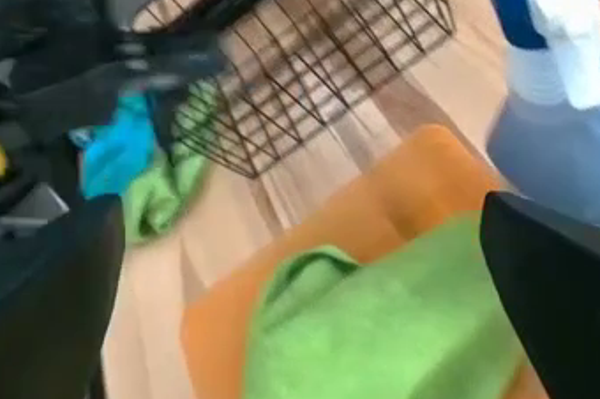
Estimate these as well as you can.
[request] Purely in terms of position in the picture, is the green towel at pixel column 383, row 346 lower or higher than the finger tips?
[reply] In the picture, the green towel at pixel column 383, row 346 appears lower than the finger tips.
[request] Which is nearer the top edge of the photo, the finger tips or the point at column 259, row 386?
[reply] The finger tips are nearer the top of the photo than the point at column 259, row 386.
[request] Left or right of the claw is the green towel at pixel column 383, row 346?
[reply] Horizontally, the green towel at pixel column 383, row 346 is offset from the gripper to the right.
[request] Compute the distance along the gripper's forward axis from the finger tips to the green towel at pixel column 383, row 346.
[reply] The fingertips would draw level with the green towel at pixel column 383, row 346 after a forward move of 16.4 centimetres.
